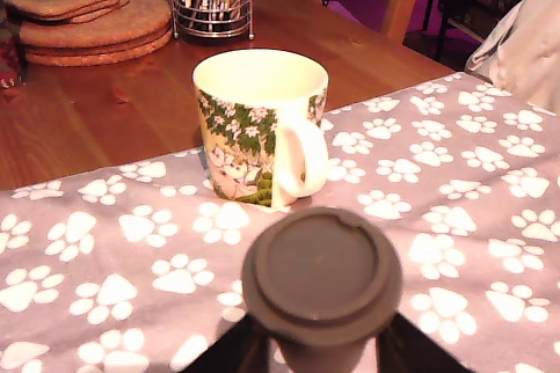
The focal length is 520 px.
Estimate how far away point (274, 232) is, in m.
0.119
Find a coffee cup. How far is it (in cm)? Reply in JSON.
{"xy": [259, 123], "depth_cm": 29.9}
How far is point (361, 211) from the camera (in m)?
0.342
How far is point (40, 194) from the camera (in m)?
0.339
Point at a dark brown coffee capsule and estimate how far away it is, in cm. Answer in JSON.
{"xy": [322, 277], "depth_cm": 11.1}
